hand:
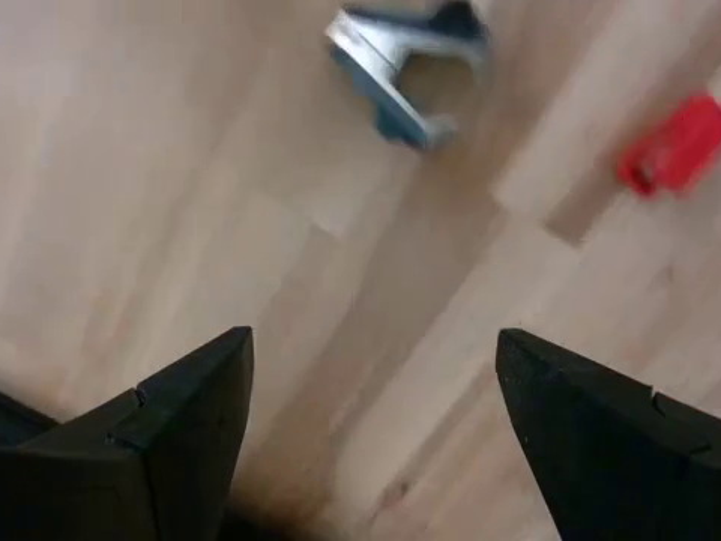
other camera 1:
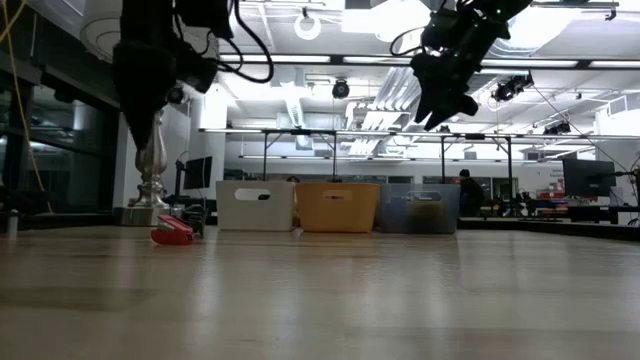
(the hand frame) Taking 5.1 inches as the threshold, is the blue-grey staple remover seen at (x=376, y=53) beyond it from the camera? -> Yes.
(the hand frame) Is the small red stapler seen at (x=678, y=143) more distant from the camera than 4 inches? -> Yes.
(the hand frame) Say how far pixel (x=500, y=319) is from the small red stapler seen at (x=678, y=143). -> 3.7 inches.
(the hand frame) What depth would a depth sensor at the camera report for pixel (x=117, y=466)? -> 2.1 inches.
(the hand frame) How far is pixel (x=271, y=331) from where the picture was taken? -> 9.1 inches.
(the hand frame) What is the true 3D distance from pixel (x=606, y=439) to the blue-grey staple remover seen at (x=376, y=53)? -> 5.8 inches.
